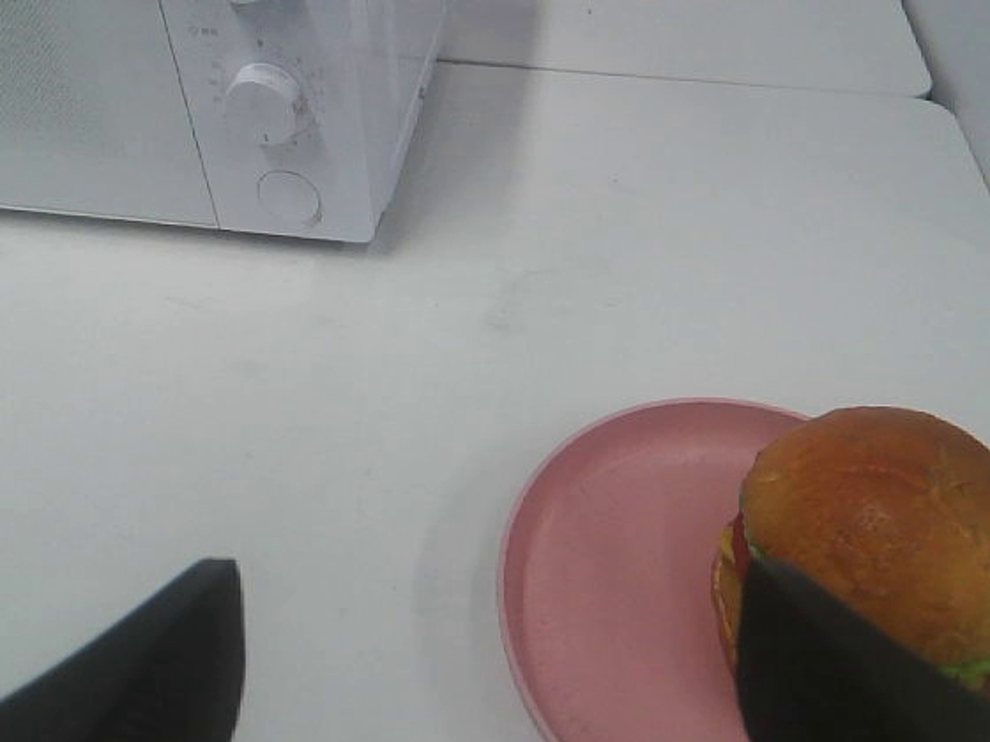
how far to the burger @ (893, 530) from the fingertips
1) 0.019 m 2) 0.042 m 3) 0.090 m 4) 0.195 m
4
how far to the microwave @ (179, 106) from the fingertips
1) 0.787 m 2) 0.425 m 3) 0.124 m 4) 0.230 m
2
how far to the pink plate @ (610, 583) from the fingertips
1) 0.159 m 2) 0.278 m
2
